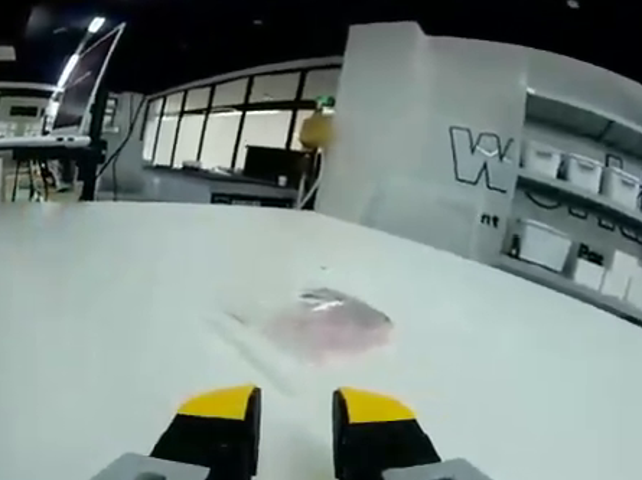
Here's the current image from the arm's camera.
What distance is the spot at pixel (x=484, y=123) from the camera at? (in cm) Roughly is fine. 220 centimetres.
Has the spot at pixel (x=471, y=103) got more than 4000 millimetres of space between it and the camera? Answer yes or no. No.
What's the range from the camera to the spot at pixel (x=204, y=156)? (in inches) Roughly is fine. 181 inches.
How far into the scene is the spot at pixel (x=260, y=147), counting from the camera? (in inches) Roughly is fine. 141 inches.
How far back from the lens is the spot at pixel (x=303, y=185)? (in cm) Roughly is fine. 277 centimetres.
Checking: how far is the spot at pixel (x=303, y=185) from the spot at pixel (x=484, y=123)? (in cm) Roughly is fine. 174 centimetres.
